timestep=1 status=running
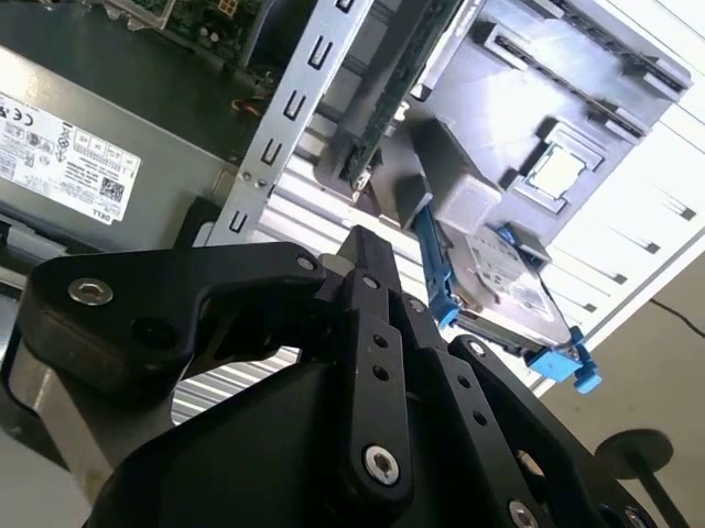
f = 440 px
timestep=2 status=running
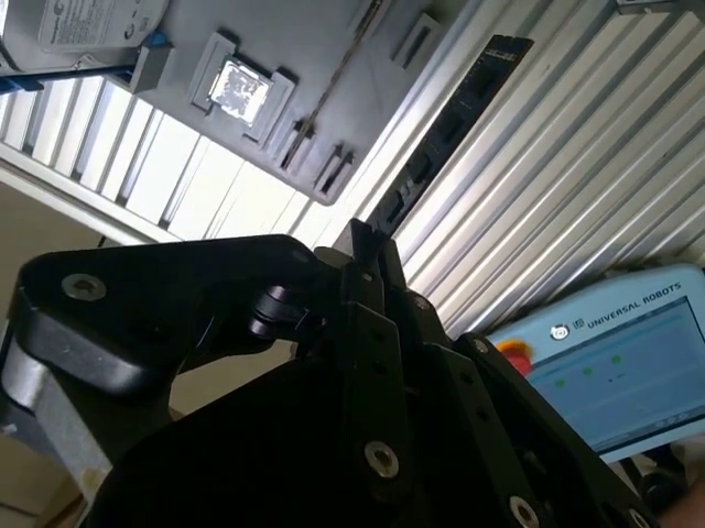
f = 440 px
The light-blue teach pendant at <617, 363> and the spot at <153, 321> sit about 17.7 inches from each other.
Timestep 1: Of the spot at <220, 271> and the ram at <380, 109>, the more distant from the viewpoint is the ram at <380, 109>.
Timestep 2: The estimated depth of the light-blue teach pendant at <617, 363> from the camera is 16.1 inches.
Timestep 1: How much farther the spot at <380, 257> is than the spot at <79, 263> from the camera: 2.6 inches.
